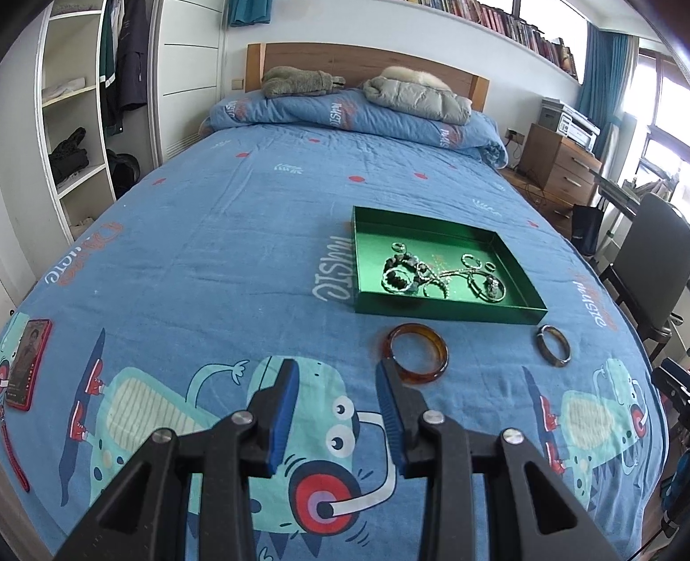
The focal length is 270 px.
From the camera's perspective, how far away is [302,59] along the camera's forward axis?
1.282 metres

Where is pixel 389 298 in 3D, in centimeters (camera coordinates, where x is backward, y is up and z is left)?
(-30.9, -2.0, -5.1)

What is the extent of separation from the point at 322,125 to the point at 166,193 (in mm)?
905

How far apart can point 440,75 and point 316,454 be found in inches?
76.00

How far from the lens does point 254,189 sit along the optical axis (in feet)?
1.831

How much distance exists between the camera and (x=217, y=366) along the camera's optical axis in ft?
0.823

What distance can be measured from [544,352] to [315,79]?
54.77 inches

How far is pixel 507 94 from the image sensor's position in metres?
1.332

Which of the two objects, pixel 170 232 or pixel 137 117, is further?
pixel 137 117

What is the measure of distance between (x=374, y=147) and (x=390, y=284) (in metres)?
0.802

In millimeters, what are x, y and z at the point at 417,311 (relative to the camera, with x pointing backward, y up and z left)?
(-325, -38, -89)

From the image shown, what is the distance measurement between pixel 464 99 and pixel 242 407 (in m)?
1.567

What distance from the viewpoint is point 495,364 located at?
0.290 metres

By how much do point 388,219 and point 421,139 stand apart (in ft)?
3.144

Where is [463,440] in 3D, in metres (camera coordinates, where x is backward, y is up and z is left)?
(-0.064, -0.045, -0.035)

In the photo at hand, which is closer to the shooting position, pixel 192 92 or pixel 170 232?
pixel 170 232

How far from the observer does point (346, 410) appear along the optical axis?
0.239m

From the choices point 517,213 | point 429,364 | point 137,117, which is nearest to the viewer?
point 429,364

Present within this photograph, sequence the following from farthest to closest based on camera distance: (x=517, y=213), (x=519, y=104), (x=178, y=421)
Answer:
1. (x=519, y=104)
2. (x=517, y=213)
3. (x=178, y=421)

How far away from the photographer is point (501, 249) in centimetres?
46.8

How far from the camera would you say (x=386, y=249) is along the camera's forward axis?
17.03 inches

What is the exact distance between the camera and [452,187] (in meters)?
0.758

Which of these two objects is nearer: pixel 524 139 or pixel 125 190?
pixel 125 190
